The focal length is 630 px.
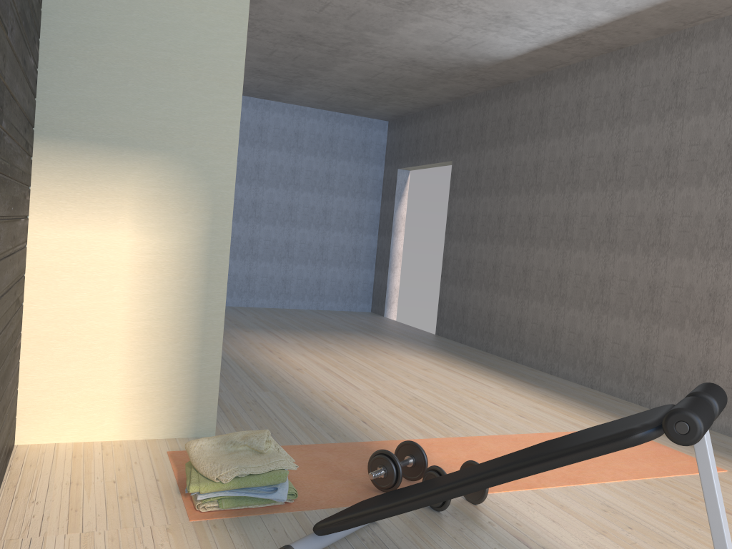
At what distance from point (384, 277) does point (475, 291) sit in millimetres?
2291

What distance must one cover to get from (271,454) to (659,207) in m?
3.55

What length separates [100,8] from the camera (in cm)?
279

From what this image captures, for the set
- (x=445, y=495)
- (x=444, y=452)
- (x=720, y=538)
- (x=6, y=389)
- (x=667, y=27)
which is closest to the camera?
(x=720, y=538)

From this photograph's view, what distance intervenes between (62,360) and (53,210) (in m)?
0.67

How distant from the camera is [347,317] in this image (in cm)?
835

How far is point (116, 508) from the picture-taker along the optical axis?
89.9 inches

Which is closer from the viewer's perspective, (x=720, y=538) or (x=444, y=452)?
(x=720, y=538)

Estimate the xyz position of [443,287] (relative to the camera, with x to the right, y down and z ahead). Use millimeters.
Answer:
(909, 147, 7427)

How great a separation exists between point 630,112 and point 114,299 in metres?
4.09

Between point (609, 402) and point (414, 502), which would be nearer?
point (414, 502)

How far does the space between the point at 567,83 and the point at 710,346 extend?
266cm

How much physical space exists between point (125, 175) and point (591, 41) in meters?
3.84

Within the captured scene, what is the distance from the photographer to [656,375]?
182 inches

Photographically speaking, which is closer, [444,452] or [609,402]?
[444,452]

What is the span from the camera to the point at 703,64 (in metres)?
4.41

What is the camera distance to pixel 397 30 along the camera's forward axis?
517cm

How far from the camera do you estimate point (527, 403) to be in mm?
4471

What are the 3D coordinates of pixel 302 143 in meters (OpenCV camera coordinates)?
(-0.87, -1.78, 8.63)

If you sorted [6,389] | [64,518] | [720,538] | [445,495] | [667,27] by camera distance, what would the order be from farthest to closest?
1. [667,27]
2. [6,389]
3. [64,518]
4. [445,495]
5. [720,538]

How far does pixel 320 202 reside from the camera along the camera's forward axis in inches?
347

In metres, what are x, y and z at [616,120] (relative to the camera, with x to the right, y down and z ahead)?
(2.02, -1.24, 5.12)

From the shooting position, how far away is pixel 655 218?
4.71 meters
